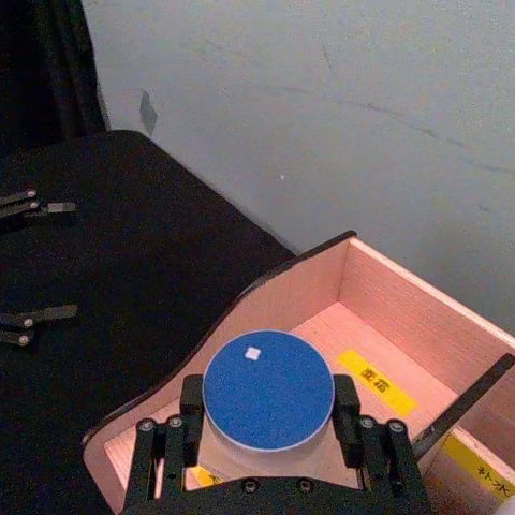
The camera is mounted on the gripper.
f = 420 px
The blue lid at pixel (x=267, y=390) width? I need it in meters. 0.046 m
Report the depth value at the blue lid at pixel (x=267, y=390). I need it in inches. 5.9 in
